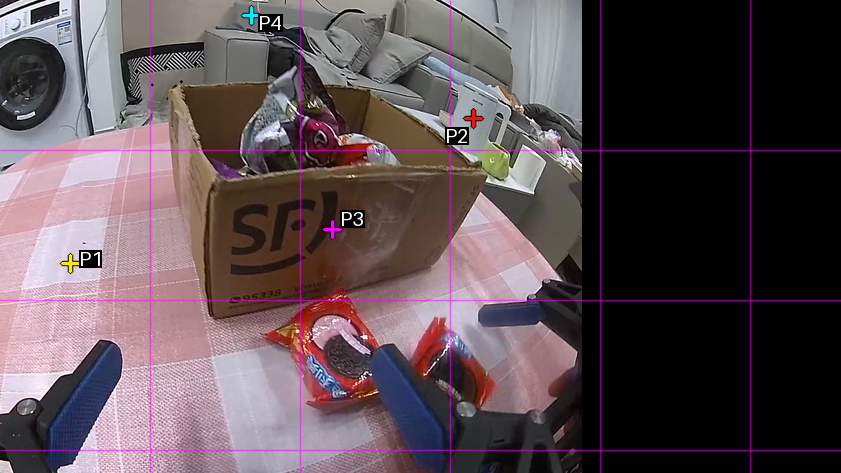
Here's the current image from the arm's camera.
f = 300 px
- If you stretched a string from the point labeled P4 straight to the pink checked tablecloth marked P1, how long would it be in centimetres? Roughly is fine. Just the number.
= 182
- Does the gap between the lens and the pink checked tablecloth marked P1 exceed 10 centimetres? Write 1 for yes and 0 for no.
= 1
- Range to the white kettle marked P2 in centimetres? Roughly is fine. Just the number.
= 81
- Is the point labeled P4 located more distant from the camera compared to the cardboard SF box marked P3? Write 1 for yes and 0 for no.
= 1
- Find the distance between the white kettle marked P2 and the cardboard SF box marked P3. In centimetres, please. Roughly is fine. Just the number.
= 97
